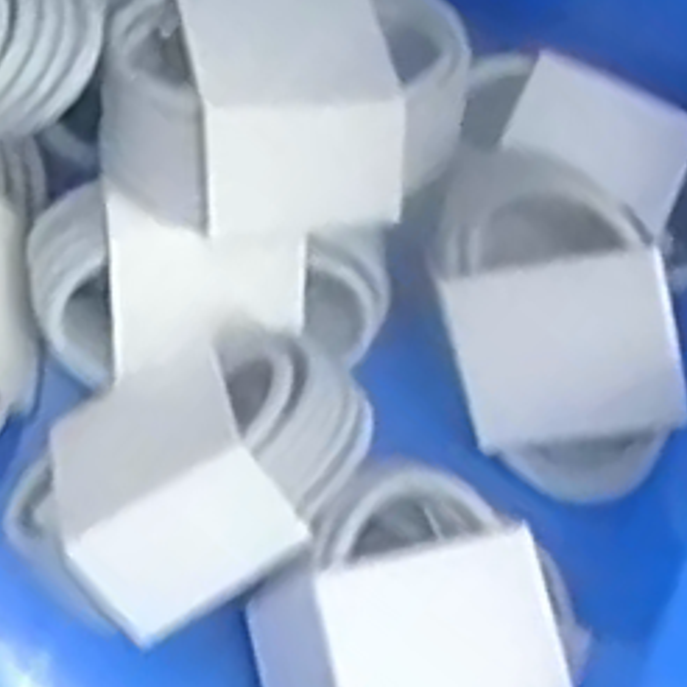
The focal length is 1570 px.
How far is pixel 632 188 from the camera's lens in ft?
1.006

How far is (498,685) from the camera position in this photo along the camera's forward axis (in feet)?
0.853

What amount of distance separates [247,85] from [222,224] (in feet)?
0.080

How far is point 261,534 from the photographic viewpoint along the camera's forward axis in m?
0.267

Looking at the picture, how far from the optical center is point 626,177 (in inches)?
12.10

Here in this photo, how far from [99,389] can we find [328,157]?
61mm

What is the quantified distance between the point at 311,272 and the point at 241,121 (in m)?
0.034

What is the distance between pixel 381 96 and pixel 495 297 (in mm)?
42

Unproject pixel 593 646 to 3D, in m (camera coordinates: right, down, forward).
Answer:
(0.042, 0.051, 0.266)

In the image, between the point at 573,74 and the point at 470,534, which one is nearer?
the point at 470,534

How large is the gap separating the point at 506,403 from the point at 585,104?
0.063m

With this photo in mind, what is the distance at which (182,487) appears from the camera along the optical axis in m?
0.260

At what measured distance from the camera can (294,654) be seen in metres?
0.266

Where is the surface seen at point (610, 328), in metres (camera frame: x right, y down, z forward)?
(0.047, -0.003, 0.282)

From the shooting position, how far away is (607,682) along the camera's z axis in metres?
0.261

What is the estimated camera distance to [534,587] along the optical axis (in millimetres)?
265

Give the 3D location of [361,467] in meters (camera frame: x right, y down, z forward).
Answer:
(0.003, 0.022, 0.272)

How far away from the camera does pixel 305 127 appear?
0.889ft

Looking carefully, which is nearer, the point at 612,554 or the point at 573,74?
the point at 612,554

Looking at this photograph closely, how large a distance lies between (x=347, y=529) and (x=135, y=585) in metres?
0.037

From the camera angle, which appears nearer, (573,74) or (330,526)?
(330,526)
